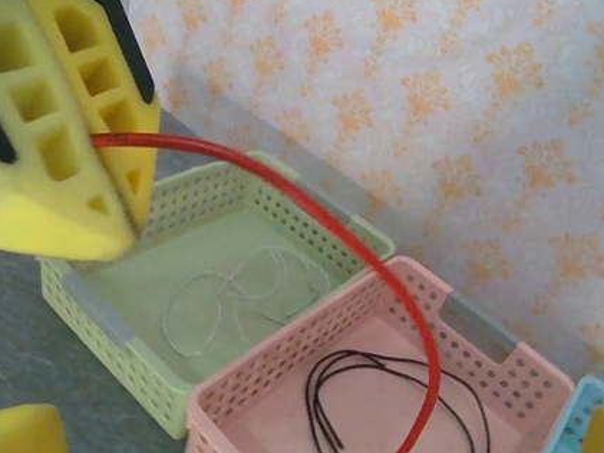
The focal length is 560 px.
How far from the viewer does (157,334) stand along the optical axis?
1.701 ft

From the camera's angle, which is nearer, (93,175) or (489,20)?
(93,175)

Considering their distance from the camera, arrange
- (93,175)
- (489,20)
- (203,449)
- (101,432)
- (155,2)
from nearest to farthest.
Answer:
(93,175)
(203,449)
(101,432)
(489,20)
(155,2)

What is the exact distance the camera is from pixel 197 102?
0.802 meters

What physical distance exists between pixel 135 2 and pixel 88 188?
0.787 meters

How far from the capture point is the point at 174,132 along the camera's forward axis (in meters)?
0.805

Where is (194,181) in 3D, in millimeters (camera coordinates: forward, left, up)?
(601, 114, 48)

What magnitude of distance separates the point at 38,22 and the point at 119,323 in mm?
327

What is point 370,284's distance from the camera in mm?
547

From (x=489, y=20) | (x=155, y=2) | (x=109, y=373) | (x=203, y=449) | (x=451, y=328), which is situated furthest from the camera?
(x=155, y=2)

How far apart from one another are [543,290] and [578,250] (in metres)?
0.059

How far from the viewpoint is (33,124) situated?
12.0cm

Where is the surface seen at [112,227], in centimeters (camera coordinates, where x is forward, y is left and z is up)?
(13.4, 4.5, 0.0)

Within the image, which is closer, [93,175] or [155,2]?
[93,175]

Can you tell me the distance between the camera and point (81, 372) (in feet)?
1.547

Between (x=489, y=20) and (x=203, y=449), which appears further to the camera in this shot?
(x=489, y=20)

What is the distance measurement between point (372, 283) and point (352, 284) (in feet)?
0.116

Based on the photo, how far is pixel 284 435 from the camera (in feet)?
1.545

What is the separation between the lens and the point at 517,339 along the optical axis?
0.524m

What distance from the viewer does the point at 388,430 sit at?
1.644ft

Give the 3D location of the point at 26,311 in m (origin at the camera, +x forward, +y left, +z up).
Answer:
(0.505, 0.243, -0.076)

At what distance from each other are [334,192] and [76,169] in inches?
22.54

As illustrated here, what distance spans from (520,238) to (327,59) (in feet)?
0.954
